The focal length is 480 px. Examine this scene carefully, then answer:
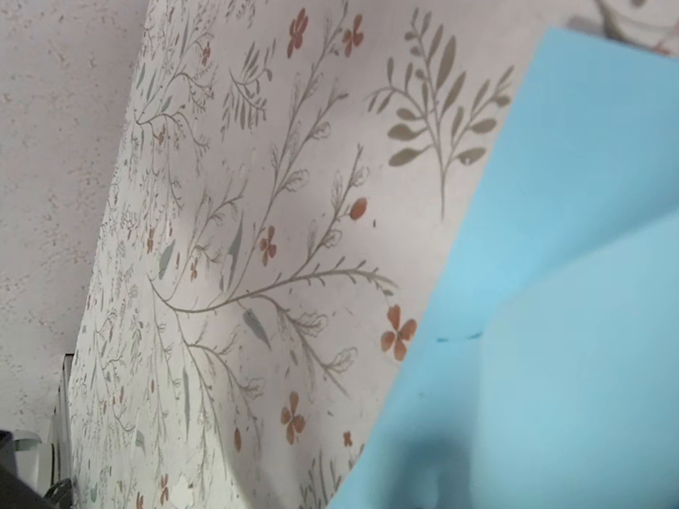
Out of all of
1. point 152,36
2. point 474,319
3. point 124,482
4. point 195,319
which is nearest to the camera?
point 474,319

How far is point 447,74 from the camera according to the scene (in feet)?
0.376

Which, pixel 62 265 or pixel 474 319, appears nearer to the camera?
pixel 474 319

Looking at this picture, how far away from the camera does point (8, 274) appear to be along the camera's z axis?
589 mm

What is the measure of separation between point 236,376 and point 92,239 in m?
0.504

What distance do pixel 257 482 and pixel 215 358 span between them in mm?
63

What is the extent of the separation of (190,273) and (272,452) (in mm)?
127

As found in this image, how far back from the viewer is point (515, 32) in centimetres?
9.9

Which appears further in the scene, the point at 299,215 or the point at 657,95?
the point at 299,215

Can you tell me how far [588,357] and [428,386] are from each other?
3.7 centimetres

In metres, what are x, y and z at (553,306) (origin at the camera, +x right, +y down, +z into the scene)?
(0.037, 0.008, 0.079)

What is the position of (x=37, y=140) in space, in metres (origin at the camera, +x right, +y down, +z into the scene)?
(-0.330, -0.117, 0.564)

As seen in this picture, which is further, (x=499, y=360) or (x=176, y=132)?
(x=176, y=132)

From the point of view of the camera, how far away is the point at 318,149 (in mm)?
163

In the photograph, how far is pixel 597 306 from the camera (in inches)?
2.86

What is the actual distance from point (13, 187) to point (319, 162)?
53.9 centimetres

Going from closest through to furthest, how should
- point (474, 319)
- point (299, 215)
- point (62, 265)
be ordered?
point (474, 319) < point (299, 215) < point (62, 265)

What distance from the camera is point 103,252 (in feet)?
1.657

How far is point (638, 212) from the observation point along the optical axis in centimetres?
7.0

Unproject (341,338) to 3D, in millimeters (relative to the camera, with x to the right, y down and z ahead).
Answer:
(1, 22, 134)

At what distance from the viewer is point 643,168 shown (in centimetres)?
7.1

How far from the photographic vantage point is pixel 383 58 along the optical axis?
138mm

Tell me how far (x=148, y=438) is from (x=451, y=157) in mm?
245
